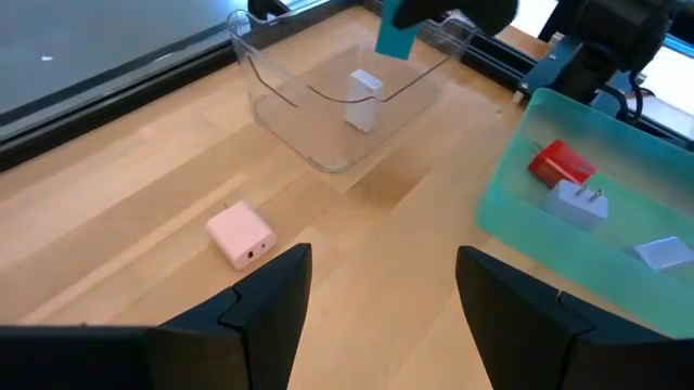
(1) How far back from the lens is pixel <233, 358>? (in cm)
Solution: 5.5 cm
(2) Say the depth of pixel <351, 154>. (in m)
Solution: 0.378 m
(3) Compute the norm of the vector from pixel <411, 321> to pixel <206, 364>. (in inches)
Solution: 10.7 in
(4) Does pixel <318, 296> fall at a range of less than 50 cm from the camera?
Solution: yes
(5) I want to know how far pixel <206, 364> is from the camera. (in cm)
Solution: 4.7 cm
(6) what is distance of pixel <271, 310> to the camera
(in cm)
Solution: 7.1 cm
